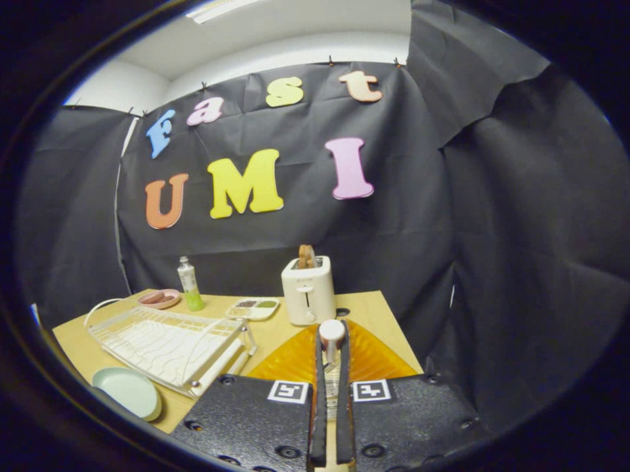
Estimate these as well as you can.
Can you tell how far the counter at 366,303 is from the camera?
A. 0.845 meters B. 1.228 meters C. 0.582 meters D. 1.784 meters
C
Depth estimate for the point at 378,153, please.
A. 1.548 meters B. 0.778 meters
B
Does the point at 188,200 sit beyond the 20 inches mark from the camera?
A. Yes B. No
A
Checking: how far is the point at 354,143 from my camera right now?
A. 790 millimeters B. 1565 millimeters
A
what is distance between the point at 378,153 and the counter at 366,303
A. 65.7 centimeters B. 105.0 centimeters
A
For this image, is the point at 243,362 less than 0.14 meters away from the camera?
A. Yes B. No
B
